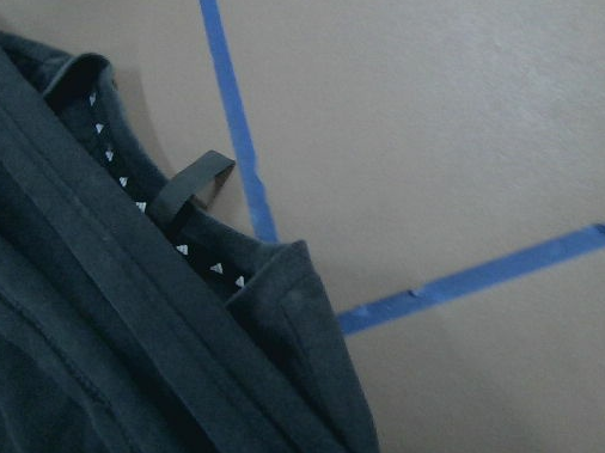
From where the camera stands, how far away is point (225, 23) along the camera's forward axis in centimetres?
30.9

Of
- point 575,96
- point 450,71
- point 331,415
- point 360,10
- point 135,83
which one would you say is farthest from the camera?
point 135,83

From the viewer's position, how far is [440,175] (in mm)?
234

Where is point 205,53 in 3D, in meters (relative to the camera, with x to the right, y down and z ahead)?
(-0.053, -0.095, 0.304)

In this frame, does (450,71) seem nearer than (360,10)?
Yes

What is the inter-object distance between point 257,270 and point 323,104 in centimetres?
9.1

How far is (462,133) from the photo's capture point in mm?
238

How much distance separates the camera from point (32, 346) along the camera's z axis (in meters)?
0.242

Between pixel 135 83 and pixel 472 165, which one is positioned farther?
pixel 135 83

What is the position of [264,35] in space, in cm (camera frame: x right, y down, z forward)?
(-2.0, -10.2, 29.6)

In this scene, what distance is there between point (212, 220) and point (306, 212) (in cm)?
4.2

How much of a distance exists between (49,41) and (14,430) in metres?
0.232

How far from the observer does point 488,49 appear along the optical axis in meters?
0.250

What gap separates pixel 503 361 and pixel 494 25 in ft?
0.507

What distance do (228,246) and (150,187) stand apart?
5.8cm

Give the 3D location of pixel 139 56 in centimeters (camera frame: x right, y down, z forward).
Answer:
(-9.3, -9.7, 32.0)

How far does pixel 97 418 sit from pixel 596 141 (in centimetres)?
23.0

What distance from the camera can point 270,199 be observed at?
257 millimetres

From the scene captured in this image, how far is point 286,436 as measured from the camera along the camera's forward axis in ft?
0.597

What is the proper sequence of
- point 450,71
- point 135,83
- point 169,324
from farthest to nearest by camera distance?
point 135,83 > point 450,71 > point 169,324

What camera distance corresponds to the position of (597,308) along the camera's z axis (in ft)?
0.640

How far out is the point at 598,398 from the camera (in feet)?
0.603
